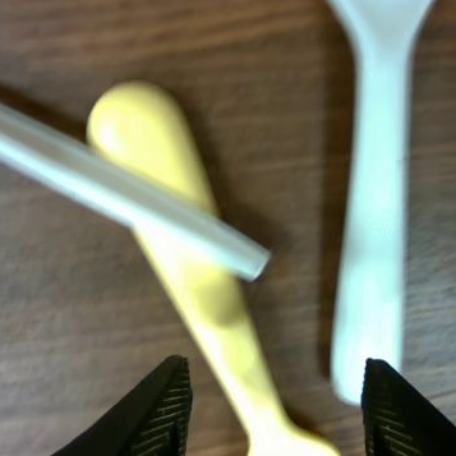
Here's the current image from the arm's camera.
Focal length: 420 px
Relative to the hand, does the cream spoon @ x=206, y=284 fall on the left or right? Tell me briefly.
Easy: left.
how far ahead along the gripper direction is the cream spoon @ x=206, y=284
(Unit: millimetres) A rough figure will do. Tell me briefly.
20 mm more.
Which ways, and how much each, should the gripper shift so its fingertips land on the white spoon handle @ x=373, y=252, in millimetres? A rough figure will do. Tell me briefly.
That's 28 mm right, 14 mm up and 33 mm forward.
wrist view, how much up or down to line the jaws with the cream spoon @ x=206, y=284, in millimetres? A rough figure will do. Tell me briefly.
Nudge it 12 mm up.
